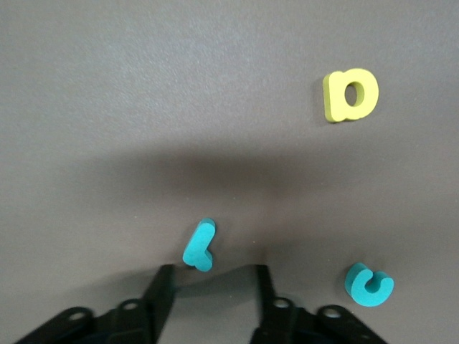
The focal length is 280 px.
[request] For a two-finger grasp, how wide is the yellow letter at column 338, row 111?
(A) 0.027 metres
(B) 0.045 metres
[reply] (A)
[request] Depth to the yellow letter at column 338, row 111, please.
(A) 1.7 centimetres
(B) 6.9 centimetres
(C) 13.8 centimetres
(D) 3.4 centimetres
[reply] (C)
